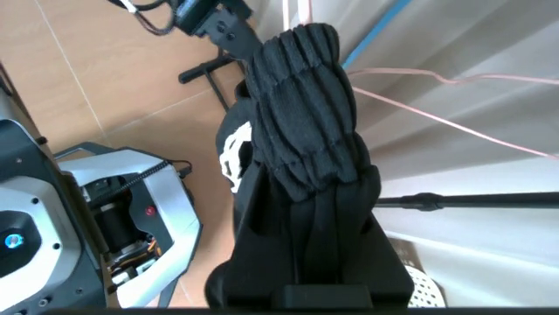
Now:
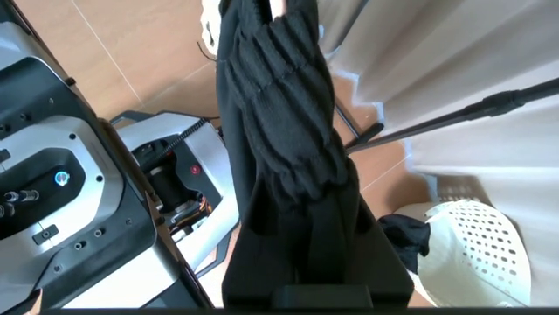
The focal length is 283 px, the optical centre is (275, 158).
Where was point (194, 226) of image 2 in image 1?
[139, 268]
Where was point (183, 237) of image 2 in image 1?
[126, 281]
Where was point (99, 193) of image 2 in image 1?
[53, 261]
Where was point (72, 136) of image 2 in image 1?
[35, 201]
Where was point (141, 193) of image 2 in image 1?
[96, 260]
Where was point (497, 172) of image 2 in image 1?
[429, 243]
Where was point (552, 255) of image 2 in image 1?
out of view
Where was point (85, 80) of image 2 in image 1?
[40, 101]
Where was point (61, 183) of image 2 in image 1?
[11, 246]
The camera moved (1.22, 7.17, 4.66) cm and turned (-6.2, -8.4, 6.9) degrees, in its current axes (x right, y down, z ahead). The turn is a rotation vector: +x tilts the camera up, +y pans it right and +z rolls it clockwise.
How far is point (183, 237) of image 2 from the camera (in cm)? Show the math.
Match in image 1: (126, 281)
Lens distortion: small
With the camera's turn undone = (126, 281) rotated by (6.2, 8.4, -6.9) degrees = (192, 253)
Disparity in y = 253 - 237 = 16 px
Pixels from centre = 253 - 158 = 95 px
Depth = (focal length * move down - pixels from centre * move ahead) / disparity = (283 * 7.17 - 95 * 4.66) / 16 = (2029.11 - 442.7) / 16 = 1586.41 / 16 = 99.2 cm
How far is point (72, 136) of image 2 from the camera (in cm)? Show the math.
Match in image 1: (35, 201)
Lens distortion: small
With the camera's turn undone = (35, 201) rotated by (6.2, 8.4, -6.9) degrees = (106, 190)
Disparity in y = 190 - 136 = 54 px
Pixels from centre = 190 - 158 = 32 px
Depth = (focal length * move down - pixels from centre * move ahead) / disparity = (283 * 7.17 - 32 * 4.66) / 54 = (2029.11 - 149.12) / 54 = 1879.99 / 54 = 34.8 cm
